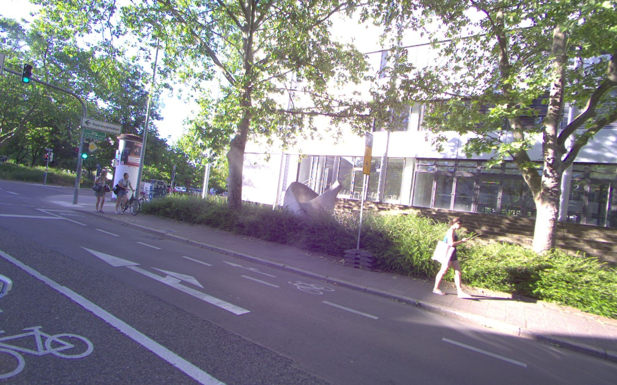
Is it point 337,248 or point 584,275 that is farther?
point 337,248

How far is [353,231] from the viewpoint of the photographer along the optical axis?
355 inches

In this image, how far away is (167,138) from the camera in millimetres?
43095

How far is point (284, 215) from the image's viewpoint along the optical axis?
412 inches

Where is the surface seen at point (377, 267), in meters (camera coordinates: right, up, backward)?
(1.83, -1.72, -8.53)

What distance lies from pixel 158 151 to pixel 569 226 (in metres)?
40.9

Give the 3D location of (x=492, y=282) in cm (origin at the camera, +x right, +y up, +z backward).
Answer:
(412, -178, -717)

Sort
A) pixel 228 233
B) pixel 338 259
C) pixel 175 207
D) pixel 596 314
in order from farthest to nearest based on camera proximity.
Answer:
pixel 175 207
pixel 228 233
pixel 338 259
pixel 596 314

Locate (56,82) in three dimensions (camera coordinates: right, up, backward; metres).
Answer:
(-23.50, 10.60, -29.43)

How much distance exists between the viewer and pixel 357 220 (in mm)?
9744

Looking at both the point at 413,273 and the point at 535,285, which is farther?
the point at 413,273

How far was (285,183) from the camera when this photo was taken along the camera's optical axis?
2669 cm

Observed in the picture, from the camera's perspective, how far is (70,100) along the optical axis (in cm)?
3155

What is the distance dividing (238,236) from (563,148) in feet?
31.4

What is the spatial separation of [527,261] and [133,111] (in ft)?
144

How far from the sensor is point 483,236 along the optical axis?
43.6ft

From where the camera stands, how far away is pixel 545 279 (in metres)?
6.64

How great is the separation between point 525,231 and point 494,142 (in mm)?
7835

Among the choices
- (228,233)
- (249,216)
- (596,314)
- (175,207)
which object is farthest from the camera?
(175,207)

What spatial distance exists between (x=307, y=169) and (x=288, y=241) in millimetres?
17417

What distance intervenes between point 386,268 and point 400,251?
606 millimetres

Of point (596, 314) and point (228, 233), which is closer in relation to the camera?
point (596, 314)

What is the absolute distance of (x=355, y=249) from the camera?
8.85 metres
